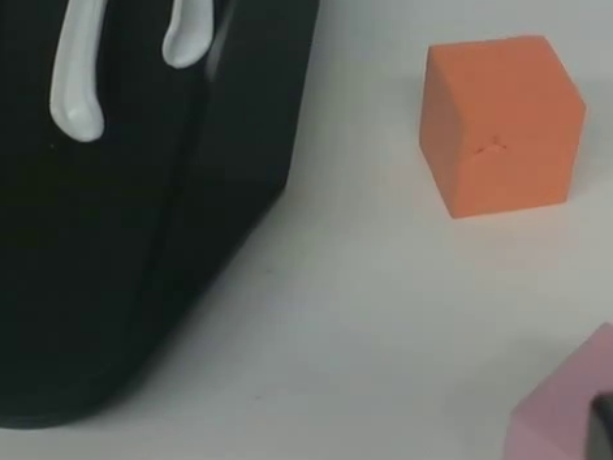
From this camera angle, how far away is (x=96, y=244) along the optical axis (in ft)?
1.098

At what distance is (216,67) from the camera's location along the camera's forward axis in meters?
0.366

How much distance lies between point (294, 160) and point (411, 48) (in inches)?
2.77

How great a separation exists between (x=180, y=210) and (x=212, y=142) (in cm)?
2.6

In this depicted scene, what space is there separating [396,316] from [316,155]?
0.071 metres

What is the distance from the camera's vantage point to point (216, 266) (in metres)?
0.307

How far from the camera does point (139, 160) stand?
1.179ft

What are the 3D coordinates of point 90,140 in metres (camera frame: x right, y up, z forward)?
(-0.068, 0.028, 0.367)

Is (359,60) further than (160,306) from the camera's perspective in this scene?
Yes

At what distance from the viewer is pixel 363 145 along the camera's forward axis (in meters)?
0.370

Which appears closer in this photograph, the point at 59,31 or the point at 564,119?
the point at 564,119

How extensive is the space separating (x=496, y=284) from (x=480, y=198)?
2.8cm

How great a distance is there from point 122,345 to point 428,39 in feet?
0.564

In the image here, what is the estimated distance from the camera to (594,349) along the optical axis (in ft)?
0.872

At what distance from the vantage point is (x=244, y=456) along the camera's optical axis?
0.940ft

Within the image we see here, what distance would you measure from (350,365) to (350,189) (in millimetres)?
69

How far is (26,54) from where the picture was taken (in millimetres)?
402

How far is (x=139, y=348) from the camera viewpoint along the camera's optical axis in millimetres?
294

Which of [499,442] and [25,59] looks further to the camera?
[25,59]

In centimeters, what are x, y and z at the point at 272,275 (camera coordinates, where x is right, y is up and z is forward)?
(-0.9, -1.3, 33.0)

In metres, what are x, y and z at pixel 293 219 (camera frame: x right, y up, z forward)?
(-0.004, 0.003, 0.346)
